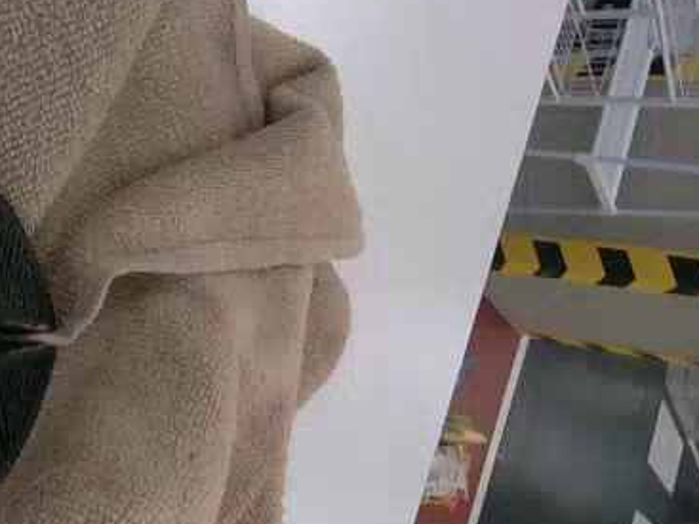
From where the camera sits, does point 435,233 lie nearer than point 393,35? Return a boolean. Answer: false
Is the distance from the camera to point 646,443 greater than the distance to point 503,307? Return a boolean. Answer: true
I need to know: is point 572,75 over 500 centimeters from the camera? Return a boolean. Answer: false
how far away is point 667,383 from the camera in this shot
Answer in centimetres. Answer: It's roughly 634 centimeters from the lens.
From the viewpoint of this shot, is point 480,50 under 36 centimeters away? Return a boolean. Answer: false
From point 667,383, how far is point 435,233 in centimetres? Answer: Around 650 centimeters, point to point.
